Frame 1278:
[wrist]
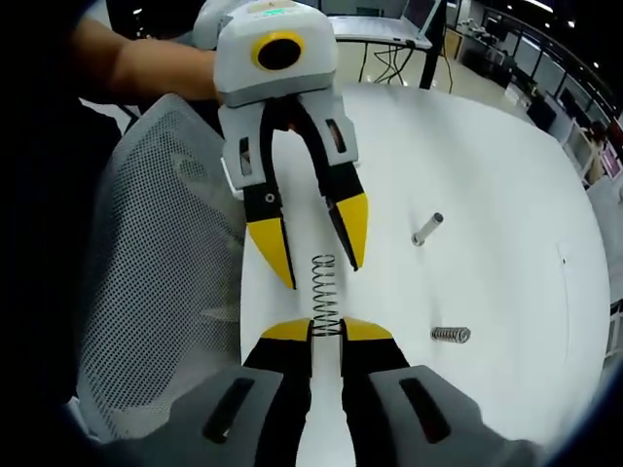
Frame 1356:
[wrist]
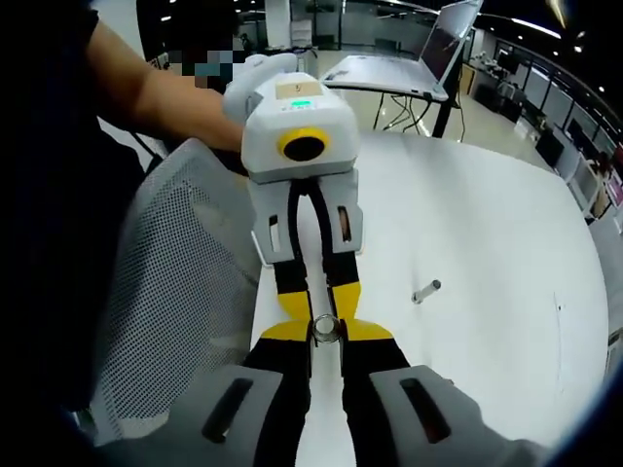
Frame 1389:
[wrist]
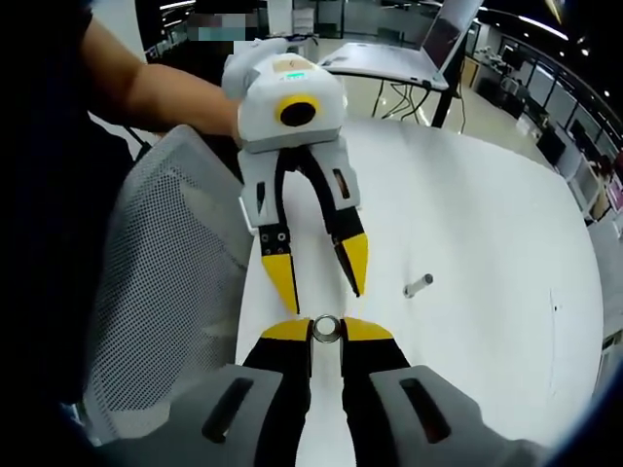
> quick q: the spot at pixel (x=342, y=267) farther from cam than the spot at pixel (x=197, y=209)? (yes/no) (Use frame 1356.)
no
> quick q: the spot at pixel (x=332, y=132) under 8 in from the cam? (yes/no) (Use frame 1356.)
yes
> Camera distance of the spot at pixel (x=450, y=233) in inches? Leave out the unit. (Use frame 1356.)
11.3
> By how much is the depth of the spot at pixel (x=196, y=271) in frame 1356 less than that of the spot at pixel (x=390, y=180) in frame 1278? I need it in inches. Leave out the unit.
2.4
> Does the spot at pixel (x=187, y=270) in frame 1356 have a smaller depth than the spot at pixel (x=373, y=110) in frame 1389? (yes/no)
yes
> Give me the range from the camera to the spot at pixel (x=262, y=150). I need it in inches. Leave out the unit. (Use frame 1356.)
4.0
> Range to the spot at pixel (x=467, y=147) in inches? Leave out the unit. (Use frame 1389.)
15.3
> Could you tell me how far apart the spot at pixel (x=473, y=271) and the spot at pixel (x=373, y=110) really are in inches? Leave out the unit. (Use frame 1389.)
78.7
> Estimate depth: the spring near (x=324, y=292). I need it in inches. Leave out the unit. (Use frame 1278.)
8.1
